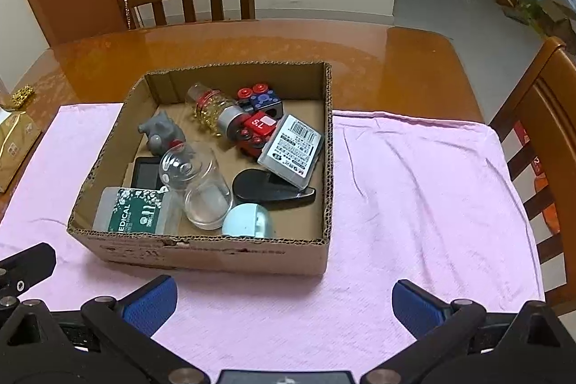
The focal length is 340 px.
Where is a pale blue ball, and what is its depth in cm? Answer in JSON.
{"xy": [246, 220], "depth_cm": 31.4}
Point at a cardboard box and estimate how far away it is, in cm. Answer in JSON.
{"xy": [212, 254], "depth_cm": 28.4}
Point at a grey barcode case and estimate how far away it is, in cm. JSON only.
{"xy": [294, 148], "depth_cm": 34.3}
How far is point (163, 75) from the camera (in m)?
0.40
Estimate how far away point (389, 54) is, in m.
0.51
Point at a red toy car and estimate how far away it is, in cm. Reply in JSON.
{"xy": [256, 131], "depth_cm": 36.5}
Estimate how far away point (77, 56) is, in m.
0.58
